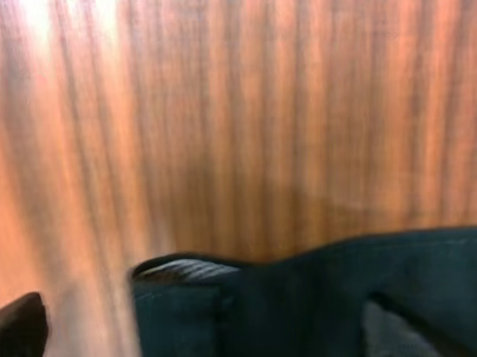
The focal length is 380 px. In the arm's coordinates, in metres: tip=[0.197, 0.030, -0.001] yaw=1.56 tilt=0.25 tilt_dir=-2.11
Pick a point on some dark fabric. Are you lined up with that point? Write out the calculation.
Dark fabric: at (252, 329)
Going straight down, the gripper lands at: (214, 290)
Gap right in the image ≈ 0.011 m
Gap up in the image ≈ -0.012 m
Image right, in the arm's axes = (cos(yaw), sin(yaw)) = (cos(1.56), sin(1.56)) = (0.011, 1.000)
Image up, in the arm's axes = (-sin(yaw), cos(yaw)) = (-1.000, 0.011)
Move = gap right × image right + gap up × image up = 0.011 × (0.011, 1.000) + (-0.012) × (-1.000, 0.011) = (0.012, 0.011) m
Goal = tip + move = (0.197, 0.030) + (0.012, 0.011) = (0.209, 0.041) m
Length of the move = √(0.012² + 0.011²) = 0.016 m
Lined up (within 0.02 m)? 0.016 < 0.02, so yes
